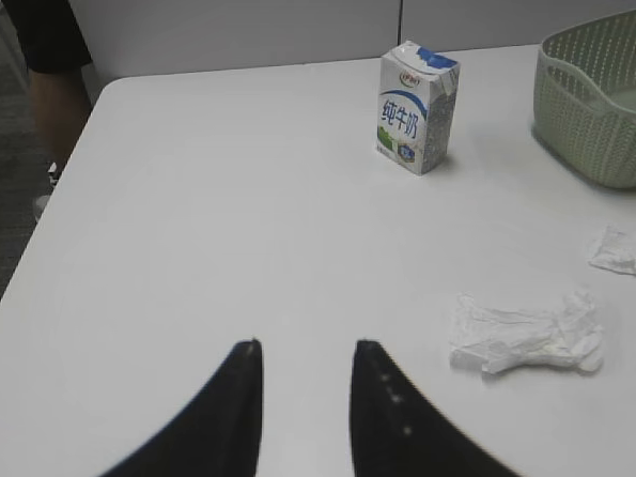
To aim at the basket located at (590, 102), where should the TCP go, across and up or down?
Roughly 24.2 cm to the right and 2.6 cm up.
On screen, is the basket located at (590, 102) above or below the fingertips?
The basket located at (590, 102) appears above the fingertips in the photo.
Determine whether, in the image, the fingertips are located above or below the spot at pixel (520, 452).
In the image, the fingertips are above the spot at pixel (520, 452).
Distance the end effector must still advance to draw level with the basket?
Estimated 35.8 cm.
